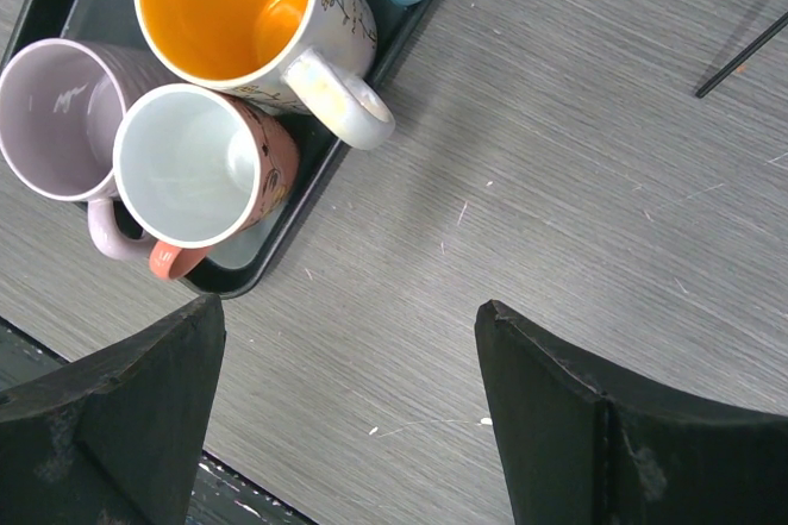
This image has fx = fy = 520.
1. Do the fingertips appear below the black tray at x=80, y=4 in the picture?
Yes.
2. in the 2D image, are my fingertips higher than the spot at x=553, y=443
Yes.
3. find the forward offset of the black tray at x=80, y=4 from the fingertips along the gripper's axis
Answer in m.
Approx. 0.286 metres.
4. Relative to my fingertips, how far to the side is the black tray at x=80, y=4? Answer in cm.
19.6 centimetres to the left.
